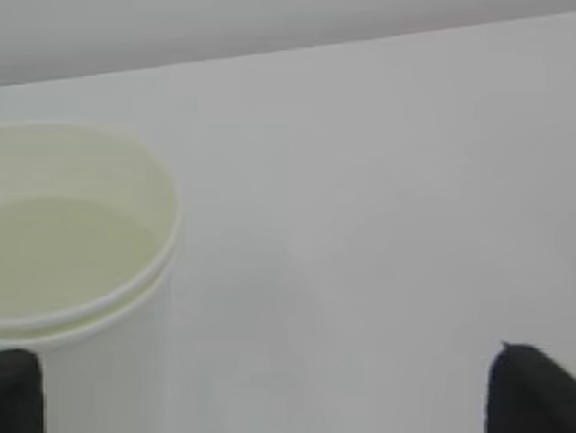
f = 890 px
- camera depth of the point at (450, 0): 483mm
- the point at (416, 141) vs the point at (320, 11) closest: the point at (416, 141)
- the point at (450, 0) to the point at (345, 217) dist: 198mm
- distance from camera to the point at (280, 233): 328mm
- the point at (345, 217) camera depth: 337mm
- the point at (78, 244) camera distance: 221mm
- the point at (342, 347) observed depth: 283mm
